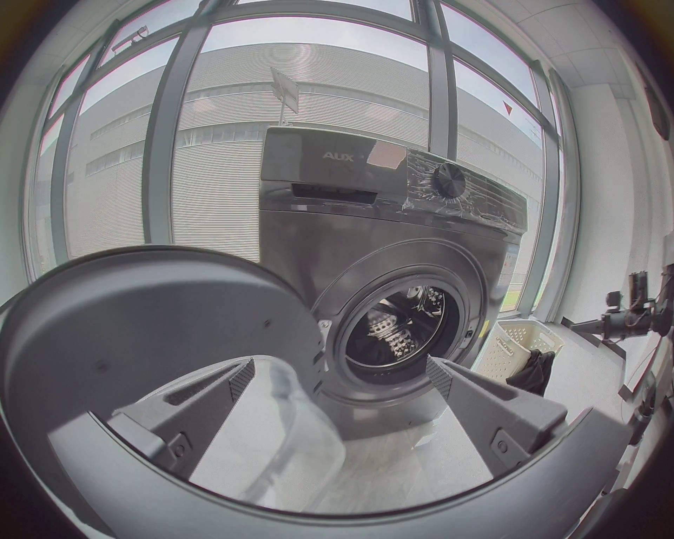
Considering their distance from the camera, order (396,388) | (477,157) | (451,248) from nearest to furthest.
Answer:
1. (451,248)
2. (396,388)
3. (477,157)

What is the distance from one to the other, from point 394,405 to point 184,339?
564 mm

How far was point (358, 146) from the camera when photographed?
233 mm

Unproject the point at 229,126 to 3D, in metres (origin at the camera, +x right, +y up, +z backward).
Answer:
(-0.557, 0.740, -0.707)

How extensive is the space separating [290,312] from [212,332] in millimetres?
87

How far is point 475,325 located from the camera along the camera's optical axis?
0.395 meters

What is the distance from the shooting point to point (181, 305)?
8.6 centimetres

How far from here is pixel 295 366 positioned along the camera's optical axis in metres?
0.217

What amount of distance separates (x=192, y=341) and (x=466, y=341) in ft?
1.850

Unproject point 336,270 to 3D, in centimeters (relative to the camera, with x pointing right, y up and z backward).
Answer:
(0.0, -0.3, -28.8)

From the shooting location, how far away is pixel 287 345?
193 millimetres

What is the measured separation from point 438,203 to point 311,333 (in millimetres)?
282

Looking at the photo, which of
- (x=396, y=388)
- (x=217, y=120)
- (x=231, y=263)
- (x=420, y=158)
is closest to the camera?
(x=231, y=263)

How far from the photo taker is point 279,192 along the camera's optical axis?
0.775ft

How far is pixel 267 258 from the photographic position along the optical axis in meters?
0.266

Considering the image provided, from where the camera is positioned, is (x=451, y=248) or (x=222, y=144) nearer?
(x=451, y=248)

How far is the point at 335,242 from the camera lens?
272 millimetres

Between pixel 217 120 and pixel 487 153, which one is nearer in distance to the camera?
pixel 217 120

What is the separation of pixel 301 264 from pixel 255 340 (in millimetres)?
148

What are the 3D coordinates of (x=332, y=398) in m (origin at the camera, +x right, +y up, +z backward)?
(-0.010, -0.320, -0.393)

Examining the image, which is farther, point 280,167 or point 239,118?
point 239,118

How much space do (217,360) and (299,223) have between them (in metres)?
0.200

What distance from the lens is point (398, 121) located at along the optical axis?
2.642 ft
